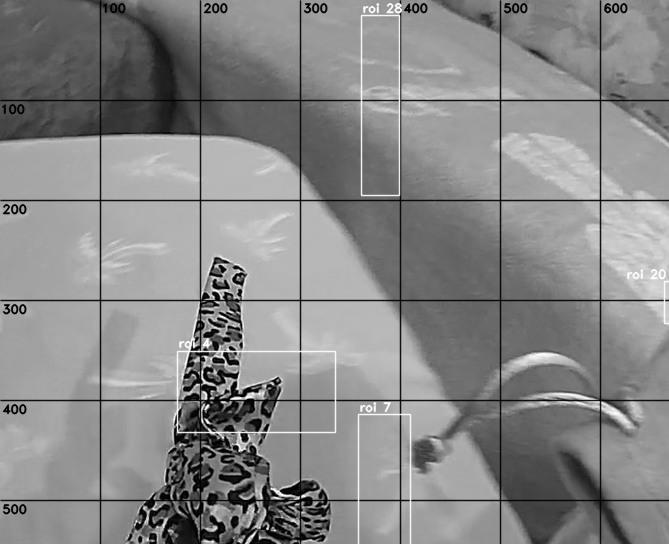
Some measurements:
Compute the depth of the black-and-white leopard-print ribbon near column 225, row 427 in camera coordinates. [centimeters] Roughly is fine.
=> About 13 cm from the camera.
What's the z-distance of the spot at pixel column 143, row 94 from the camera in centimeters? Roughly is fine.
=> It's roughly 64 cm from the lens.
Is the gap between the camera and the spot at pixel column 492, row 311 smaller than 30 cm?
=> No
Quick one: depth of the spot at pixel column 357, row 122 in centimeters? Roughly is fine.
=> Looks like 46 cm.
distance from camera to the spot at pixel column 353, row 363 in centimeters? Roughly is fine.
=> 29 cm from the camera.
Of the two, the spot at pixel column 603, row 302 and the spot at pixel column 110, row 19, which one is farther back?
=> The spot at pixel column 110, row 19, it's more distant.
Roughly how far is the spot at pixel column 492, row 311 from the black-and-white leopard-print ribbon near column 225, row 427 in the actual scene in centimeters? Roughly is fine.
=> It comes to 33 cm.
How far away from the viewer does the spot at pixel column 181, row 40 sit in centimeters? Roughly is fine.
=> The spot at pixel column 181, row 40 sits about 58 cm away.
